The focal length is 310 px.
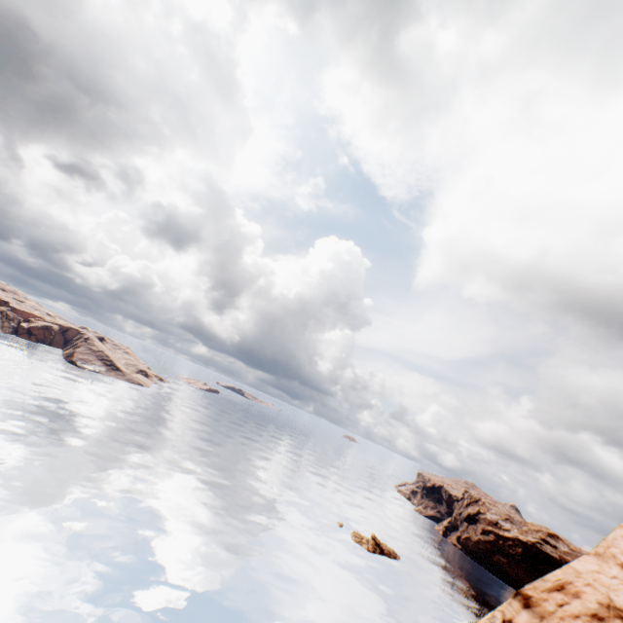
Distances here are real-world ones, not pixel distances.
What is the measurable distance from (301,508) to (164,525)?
34915mm

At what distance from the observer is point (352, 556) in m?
55.2

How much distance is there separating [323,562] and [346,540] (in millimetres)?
13792

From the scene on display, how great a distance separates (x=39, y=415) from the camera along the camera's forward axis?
189 feet

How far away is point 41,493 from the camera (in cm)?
3662

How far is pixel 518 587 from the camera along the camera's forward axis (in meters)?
73.8

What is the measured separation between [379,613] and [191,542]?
2671cm

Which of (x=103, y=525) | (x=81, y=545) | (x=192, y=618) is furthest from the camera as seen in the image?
(x=103, y=525)

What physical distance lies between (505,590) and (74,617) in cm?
8852

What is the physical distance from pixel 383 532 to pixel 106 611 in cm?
6583

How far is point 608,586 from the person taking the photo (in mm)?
33938

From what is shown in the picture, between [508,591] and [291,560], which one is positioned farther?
[508,591]

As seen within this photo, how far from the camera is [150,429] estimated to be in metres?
76.3

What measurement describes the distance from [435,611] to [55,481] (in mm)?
58361

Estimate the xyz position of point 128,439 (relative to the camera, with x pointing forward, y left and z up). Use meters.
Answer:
(64.12, 37.77, -26.35)

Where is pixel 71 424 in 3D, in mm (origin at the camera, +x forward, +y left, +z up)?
(59312, 45689, -21593)

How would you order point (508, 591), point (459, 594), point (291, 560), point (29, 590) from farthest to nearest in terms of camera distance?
point (508, 591) > point (459, 594) > point (291, 560) > point (29, 590)

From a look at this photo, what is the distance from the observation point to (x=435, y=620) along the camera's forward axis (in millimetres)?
45906

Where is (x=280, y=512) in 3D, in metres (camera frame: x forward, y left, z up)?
(60.62, 5.97, -39.12)

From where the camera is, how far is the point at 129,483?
155 ft

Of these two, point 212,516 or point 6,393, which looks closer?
point 212,516

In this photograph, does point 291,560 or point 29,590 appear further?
point 291,560

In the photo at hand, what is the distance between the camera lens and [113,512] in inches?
1524
